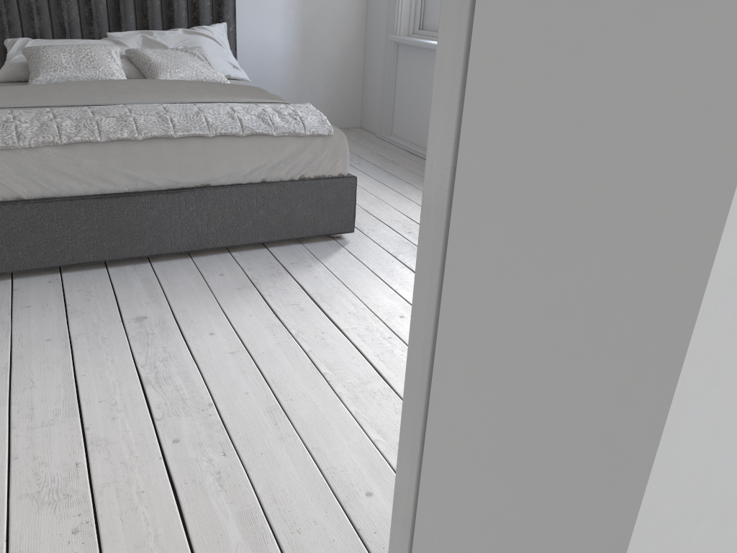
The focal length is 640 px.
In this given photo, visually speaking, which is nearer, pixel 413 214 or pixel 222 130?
pixel 222 130

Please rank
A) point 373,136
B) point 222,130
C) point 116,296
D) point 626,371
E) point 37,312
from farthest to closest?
1. point 373,136
2. point 222,130
3. point 116,296
4. point 37,312
5. point 626,371

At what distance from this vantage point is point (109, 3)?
4.06 meters

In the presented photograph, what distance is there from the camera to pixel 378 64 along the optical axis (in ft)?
17.3

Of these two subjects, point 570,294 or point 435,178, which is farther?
point 435,178

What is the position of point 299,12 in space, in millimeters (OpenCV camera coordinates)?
(-549, -2090, 5100)

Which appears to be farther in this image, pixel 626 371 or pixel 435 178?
pixel 435 178

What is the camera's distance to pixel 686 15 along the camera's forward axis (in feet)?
1.01

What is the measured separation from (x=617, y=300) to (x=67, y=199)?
8.20 feet

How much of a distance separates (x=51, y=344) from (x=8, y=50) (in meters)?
2.60

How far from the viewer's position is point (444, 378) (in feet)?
1.83

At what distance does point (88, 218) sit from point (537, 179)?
2.45 meters

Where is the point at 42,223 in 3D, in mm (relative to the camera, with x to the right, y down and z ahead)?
(-1262, -196, 2468)

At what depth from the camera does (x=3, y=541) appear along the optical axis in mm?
1363

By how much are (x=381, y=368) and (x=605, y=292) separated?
5.65 feet

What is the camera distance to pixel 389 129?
17.2ft

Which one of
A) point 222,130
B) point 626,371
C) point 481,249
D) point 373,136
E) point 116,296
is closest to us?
point 626,371

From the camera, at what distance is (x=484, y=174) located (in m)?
0.47

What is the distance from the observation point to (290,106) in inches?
119

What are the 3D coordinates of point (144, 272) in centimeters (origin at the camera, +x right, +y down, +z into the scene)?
(-93, -1, 264)

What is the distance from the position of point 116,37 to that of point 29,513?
3.48m

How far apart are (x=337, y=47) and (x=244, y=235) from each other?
304 centimetres

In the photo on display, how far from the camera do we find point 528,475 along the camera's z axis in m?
0.47
